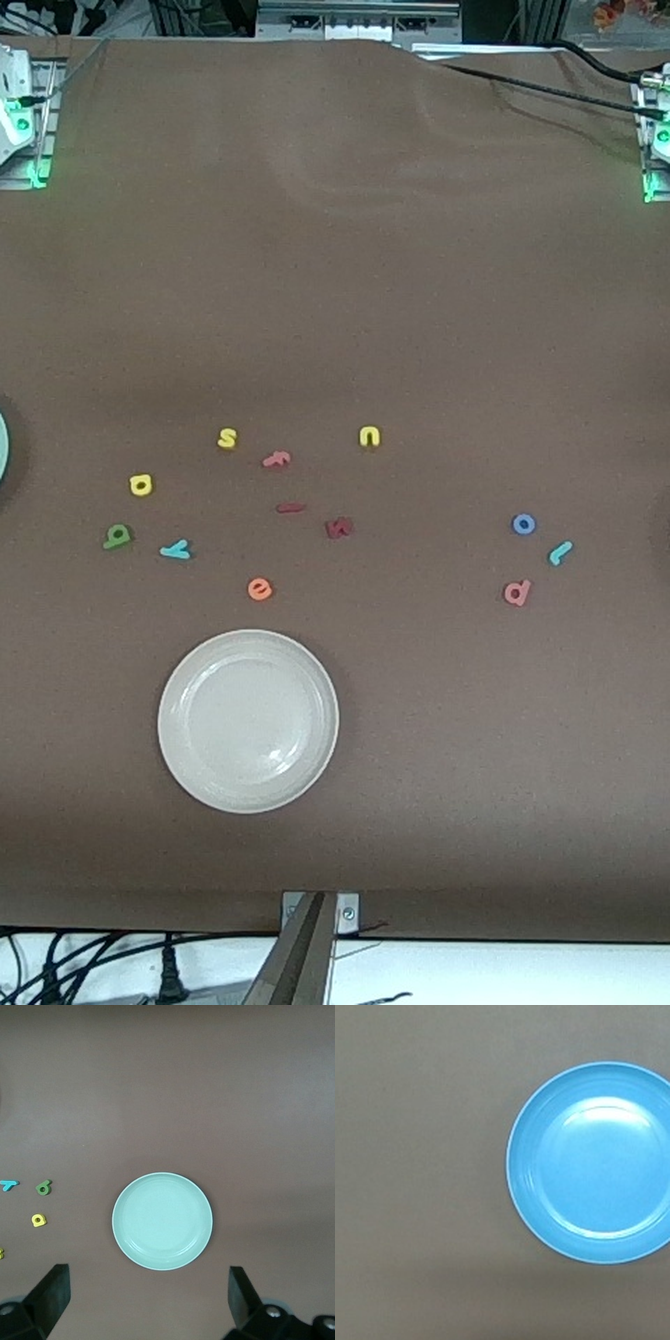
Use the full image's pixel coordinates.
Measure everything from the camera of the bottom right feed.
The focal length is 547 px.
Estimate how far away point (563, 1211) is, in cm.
56.8
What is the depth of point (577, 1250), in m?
0.563
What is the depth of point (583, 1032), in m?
0.537
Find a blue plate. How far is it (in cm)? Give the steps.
Position in the image: (607, 1161)
Endpoints: (607, 1062), (607, 1264)
Size in pixels = 1264 - 1062 = 202 px
Real size ≈ 19.9 cm
Depth = focal length · real size / size in pixels = 547 · 19.9 / 202 = 53.9 cm
